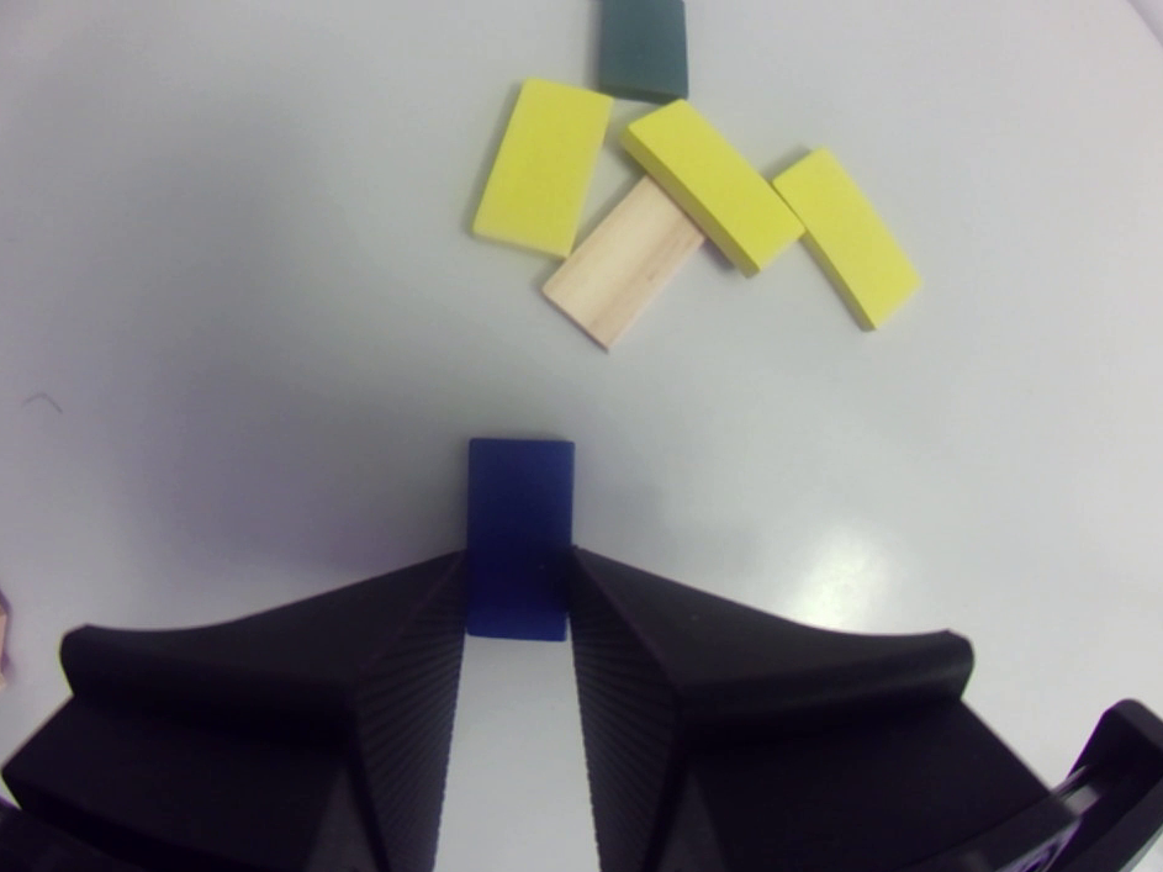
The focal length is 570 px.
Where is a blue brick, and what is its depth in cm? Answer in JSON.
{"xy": [521, 493], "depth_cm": 12.4}
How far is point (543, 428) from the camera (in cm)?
11.7
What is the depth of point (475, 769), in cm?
11.6
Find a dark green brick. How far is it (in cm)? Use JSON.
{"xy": [644, 48], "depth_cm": 11.2}
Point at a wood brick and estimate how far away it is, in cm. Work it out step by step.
Location: (620, 264)
Edge pixels: (591, 232), (659, 293)
Span in pixels = √((659 − 591)² + (293 − 232)²) = 91 px
Physical span ≈ 1.9 cm
Depth = focal length × physical span / span in pixels = 570 × 1.9 / 91 = 11.9 cm
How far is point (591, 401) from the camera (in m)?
0.117
